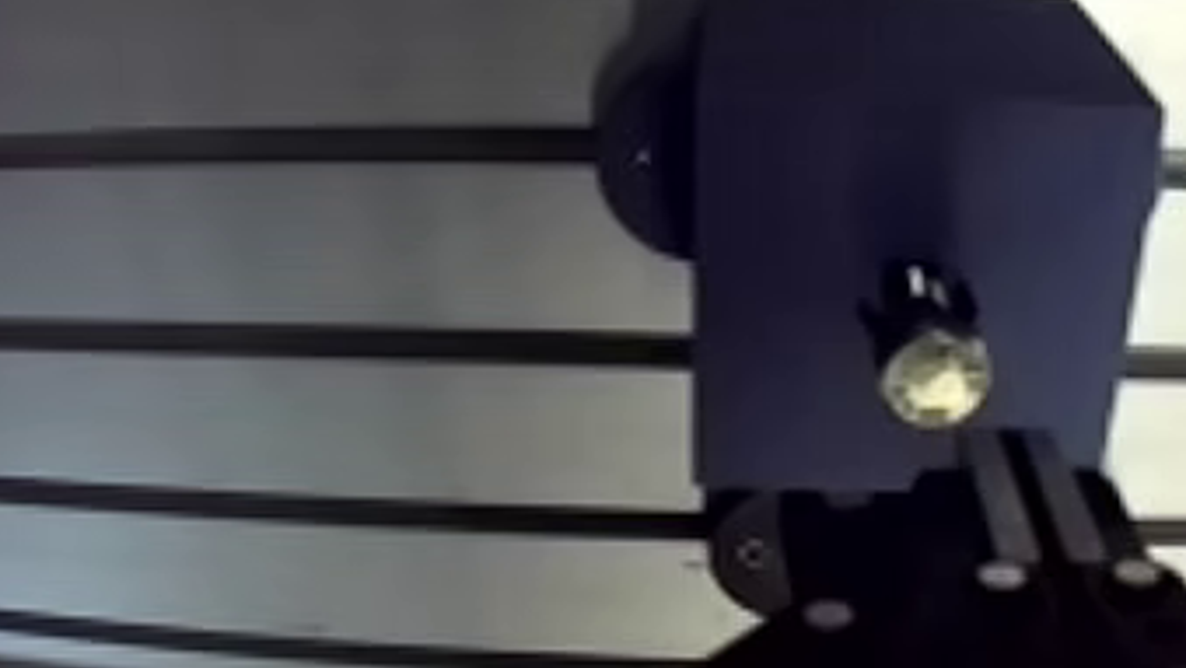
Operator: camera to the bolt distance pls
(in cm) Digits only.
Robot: 20.0
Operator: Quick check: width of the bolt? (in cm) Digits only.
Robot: 1.6
